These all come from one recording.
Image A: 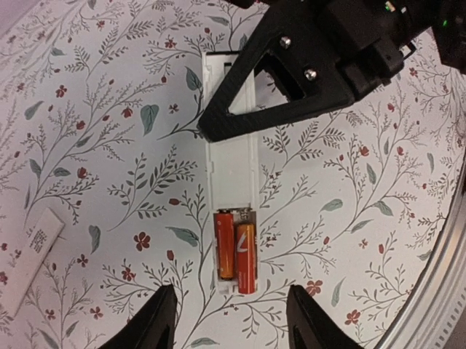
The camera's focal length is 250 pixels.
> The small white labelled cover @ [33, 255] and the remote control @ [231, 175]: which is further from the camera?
The small white labelled cover.
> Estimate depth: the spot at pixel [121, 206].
8.6 inches.
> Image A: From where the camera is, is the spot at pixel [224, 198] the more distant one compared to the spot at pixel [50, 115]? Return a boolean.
False
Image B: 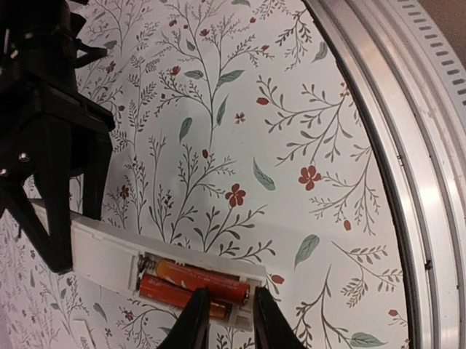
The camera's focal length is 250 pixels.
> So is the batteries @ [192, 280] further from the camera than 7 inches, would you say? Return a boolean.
False
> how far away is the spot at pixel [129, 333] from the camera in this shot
8.6 inches.
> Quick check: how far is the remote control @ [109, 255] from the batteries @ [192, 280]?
1.7 inches.
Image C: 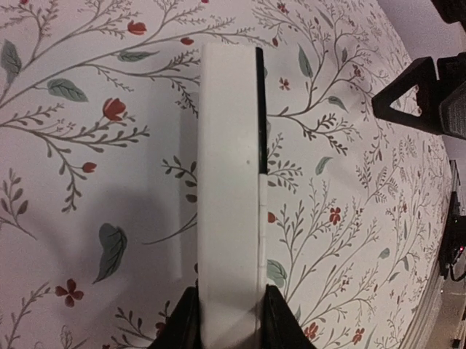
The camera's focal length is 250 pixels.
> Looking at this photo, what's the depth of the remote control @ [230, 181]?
3.2 inches.
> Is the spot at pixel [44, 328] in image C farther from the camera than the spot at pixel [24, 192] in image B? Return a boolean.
False
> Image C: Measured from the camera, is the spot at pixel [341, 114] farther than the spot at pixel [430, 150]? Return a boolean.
False
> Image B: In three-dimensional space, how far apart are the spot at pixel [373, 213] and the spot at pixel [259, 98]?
5.5 inches.
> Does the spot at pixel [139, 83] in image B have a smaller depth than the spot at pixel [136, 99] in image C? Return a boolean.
False
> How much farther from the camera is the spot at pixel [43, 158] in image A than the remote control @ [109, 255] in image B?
4.5 inches.
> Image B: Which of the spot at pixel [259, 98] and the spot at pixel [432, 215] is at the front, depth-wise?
The spot at pixel [432, 215].
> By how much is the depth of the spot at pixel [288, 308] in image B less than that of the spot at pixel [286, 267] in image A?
1.5 inches.
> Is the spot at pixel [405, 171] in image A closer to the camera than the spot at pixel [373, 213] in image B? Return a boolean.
False
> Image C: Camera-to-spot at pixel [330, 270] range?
6.3 inches.
